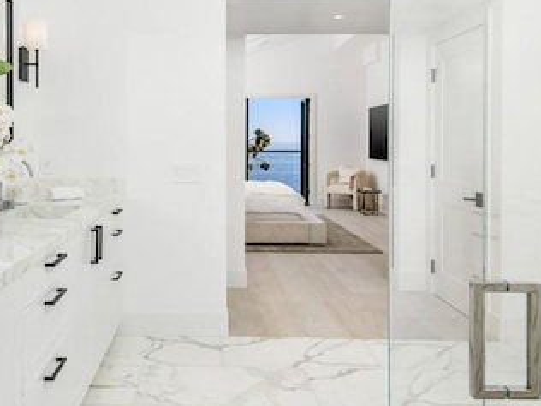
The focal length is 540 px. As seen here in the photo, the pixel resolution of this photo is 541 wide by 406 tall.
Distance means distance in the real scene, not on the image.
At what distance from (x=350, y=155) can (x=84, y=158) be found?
760 cm

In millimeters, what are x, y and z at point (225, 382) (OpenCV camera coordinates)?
(-245, 893, 2829)

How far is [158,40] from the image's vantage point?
324 cm

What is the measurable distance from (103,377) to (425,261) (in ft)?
5.88

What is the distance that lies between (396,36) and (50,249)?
142 centimetres

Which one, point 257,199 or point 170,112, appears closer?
point 170,112

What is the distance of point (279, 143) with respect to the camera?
12.0m

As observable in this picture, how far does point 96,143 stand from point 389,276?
79.0 inches

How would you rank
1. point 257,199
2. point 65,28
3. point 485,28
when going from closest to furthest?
point 485,28
point 65,28
point 257,199

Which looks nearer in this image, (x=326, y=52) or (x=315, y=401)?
(x=315, y=401)

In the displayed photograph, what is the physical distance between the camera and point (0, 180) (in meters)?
2.39

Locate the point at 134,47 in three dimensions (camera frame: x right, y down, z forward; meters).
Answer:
(-0.86, -0.98, 3.23)

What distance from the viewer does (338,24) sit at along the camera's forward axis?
4101 mm

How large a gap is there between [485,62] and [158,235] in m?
2.38

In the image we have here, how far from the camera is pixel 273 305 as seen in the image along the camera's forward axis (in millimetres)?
4164

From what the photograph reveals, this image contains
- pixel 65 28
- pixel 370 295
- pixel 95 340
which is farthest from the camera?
pixel 370 295

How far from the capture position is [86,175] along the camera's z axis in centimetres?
328

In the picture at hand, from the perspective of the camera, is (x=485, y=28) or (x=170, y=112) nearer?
(x=485, y=28)

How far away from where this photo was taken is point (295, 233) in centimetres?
631

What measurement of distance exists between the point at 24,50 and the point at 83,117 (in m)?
0.54

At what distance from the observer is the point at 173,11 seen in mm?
3225

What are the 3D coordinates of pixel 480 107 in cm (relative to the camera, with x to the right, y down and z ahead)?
(54, -26, 149)

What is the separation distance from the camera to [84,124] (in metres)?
3.26
